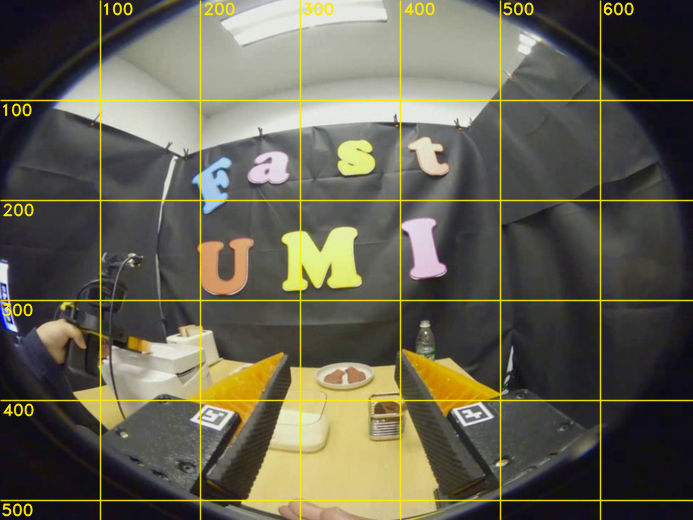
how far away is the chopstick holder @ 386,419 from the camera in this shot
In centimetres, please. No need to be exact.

34

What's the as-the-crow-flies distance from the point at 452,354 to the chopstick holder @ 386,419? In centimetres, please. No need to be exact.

71

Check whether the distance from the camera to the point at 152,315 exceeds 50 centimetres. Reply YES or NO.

YES.

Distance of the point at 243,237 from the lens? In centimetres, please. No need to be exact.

105

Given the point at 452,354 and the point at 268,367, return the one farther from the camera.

point at 452,354

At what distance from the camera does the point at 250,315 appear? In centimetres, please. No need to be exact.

96

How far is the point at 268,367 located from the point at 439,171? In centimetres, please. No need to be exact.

128

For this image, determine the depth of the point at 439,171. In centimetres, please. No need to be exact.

110

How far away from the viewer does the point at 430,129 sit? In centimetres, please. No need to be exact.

118

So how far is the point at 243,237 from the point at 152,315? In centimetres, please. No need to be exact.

69

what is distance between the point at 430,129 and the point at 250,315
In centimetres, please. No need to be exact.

158

